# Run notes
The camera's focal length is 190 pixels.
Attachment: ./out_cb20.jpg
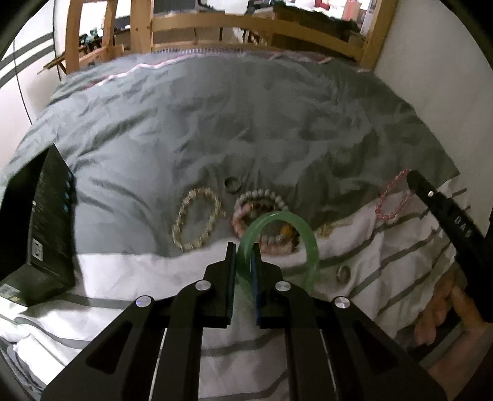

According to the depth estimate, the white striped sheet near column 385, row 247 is 19.3cm from the camera.
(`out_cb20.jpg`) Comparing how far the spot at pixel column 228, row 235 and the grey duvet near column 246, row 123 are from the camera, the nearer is the spot at pixel column 228, row 235.
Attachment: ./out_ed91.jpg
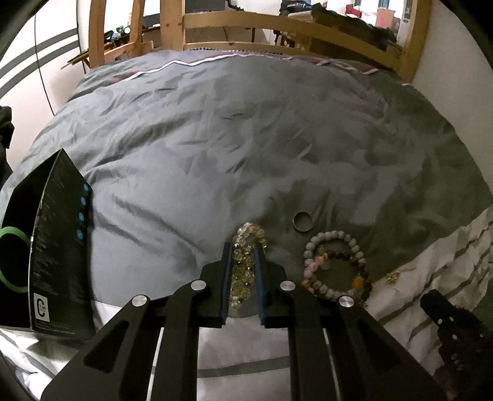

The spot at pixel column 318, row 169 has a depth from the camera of 20.9cm.
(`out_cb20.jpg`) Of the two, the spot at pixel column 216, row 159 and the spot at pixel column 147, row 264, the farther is the spot at pixel column 216, row 159.
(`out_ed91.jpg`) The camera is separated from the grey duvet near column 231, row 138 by 21.0cm.
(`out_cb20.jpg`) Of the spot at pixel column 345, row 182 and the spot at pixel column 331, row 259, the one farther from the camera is the spot at pixel column 345, row 182.
